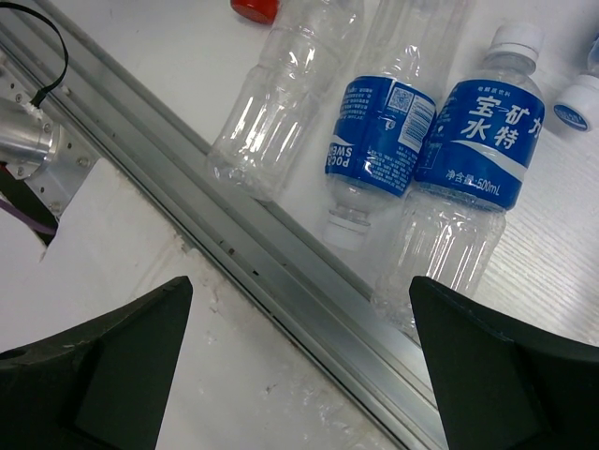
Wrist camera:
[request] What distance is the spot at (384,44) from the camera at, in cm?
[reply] 27.9 centimeters.
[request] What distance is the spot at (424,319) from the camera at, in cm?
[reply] 13.2 centimeters.
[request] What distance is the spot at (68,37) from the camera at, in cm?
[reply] 41.2 centimeters.
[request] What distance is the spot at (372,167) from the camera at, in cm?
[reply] 24.0 centimeters.
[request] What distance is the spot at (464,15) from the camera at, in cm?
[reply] 27.7 centimeters.
